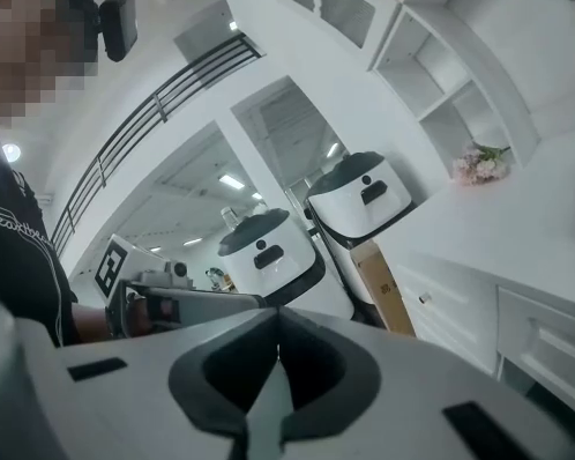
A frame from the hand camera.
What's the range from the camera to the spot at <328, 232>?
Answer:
41.6 in
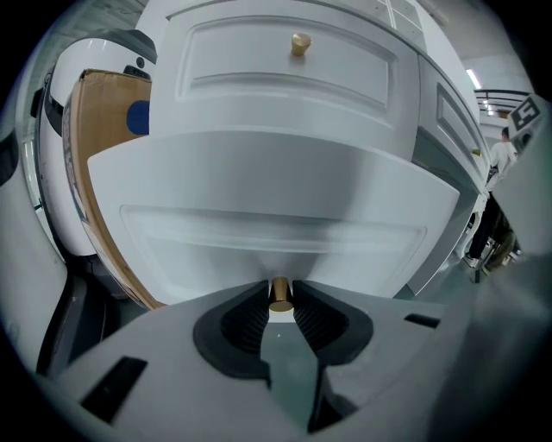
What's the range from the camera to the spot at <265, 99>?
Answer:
4.3 in
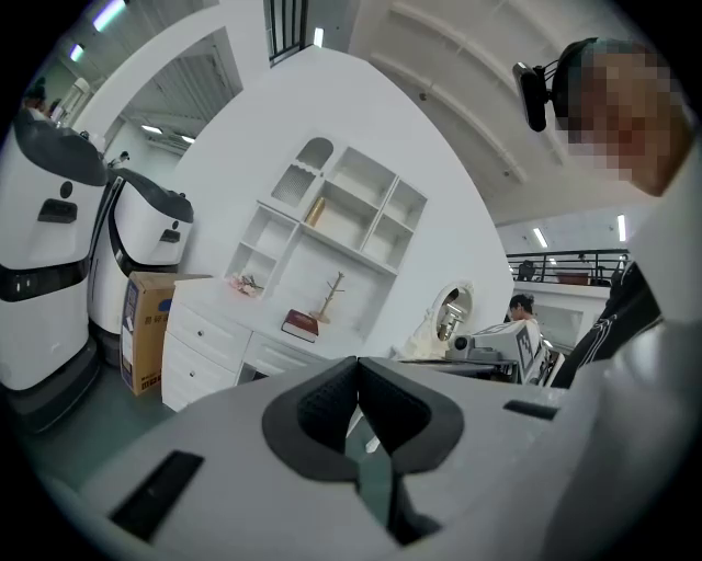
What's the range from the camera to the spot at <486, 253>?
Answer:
61.2 in
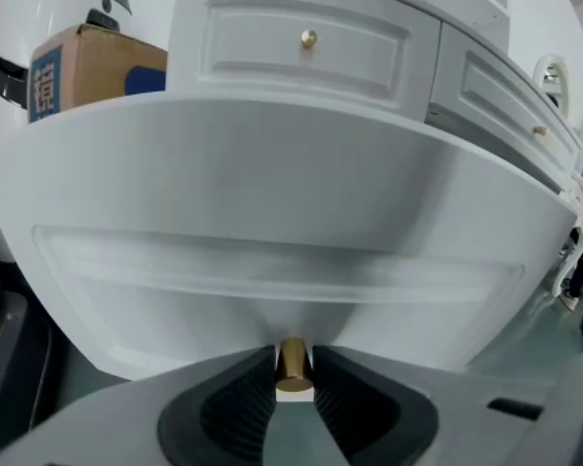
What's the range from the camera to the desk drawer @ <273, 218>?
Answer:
3.8 in
